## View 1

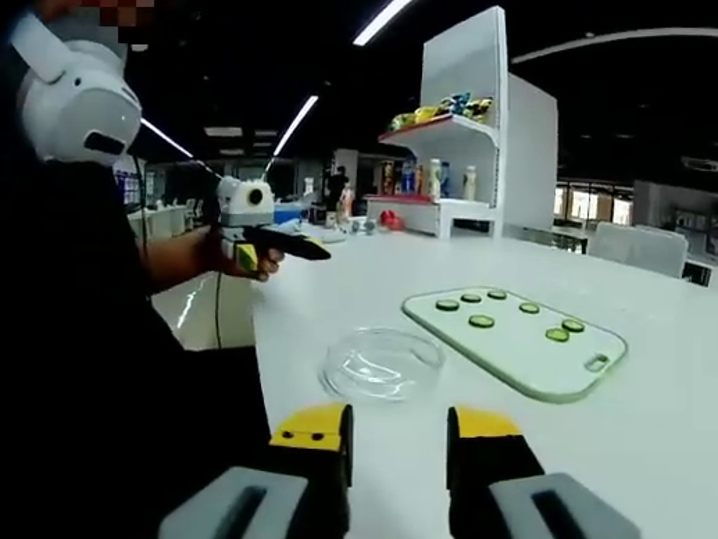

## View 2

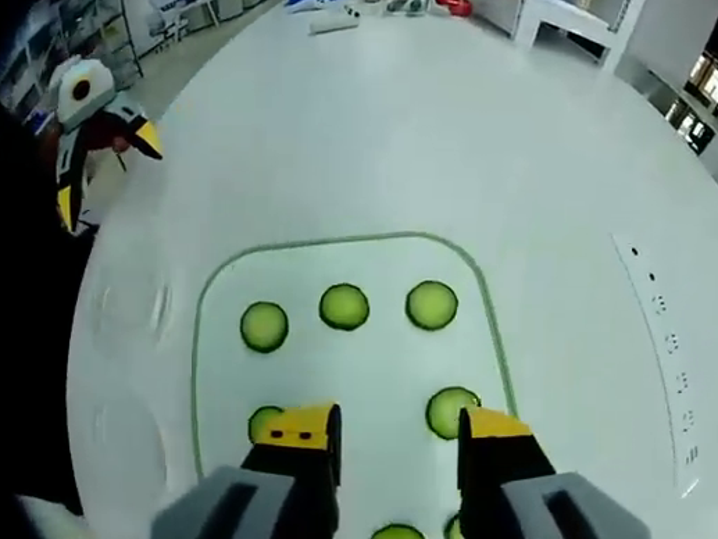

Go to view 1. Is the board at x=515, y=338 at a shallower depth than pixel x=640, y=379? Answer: no
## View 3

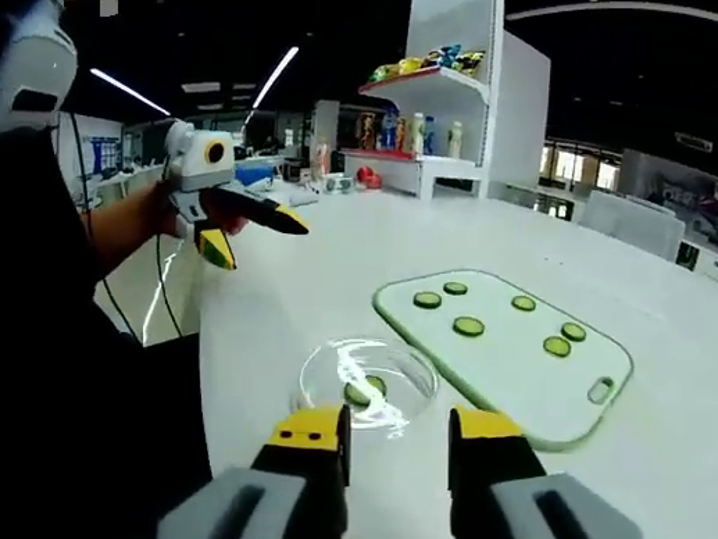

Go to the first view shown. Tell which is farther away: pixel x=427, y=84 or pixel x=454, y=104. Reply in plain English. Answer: Between pixel x=427, y=84 and pixel x=454, y=104, the one lying at greater depth is pixel x=427, y=84.
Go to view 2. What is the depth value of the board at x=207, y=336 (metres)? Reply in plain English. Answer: The camera depth at the board at x=207, y=336 is 0.18 m.
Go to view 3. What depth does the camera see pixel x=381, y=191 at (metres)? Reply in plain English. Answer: Pixel x=381, y=191 lies at roughly 1.20 m from the camera.
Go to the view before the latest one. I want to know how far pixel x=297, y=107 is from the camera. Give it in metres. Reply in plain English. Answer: Relative to the camera, pixel x=297, y=107 sits at a depth of 0.31 m.
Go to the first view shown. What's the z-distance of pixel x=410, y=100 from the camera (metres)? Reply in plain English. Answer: The range from the camera to pixel x=410, y=100 is 4.32 m.
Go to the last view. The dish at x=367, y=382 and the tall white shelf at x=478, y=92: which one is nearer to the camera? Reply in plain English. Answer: Measured from the camera, the closer of the dish at x=367, y=382 and the tall white shelf at x=478, y=92 is the dish.
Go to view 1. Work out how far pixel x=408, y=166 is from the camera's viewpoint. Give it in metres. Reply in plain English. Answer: Pixel x=408, y=166 appears at a camera distance of 1.38 m.
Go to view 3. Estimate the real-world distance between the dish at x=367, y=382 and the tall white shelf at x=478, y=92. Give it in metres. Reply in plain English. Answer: The Euclidean distance from the dish at x=367, y=382 to the tall white shelf at x=478, y=92 measures 1.25 m.
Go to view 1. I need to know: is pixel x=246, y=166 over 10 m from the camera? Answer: no
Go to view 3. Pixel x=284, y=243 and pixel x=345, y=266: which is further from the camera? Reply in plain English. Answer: Of the two, pixel x=284, y=243 and pixel x=345, y=266, the farther is pixel x=284, y=243.
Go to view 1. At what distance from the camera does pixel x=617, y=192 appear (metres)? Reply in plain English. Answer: Looking through the camera, pixel x=617, y=192 is about 3.71 m away.
